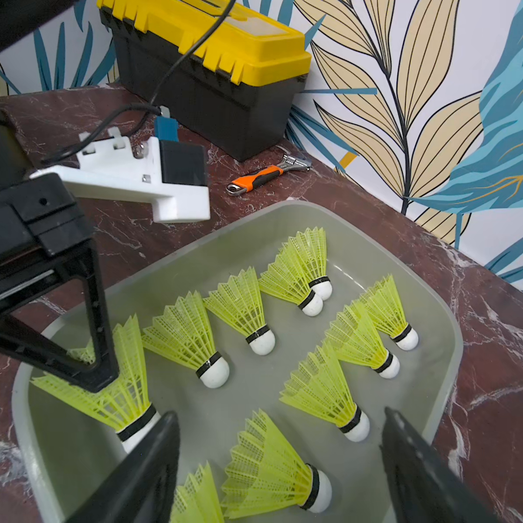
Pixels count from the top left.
How far does the hand need to go straight ahead to be even with the grey storage box at <456, 348>? Report lengths in cm. Just the number. 16.2
Lateral shift needed to align the end effector with the grey storage box at <456, 348>? Report lengths in cm. Just the number. Positive means left. -17.3
